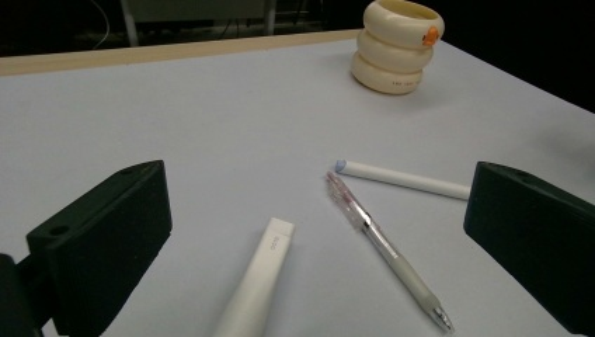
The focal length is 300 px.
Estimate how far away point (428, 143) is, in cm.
34.8
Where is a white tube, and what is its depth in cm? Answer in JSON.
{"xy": [242, 322], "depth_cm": 15.7}
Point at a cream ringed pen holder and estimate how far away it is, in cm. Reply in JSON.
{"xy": [402, 31], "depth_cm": 35.9}
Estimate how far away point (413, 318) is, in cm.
19.6
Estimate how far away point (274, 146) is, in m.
0.303
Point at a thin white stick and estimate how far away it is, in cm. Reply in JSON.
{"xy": [441, 187], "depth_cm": 28.0}
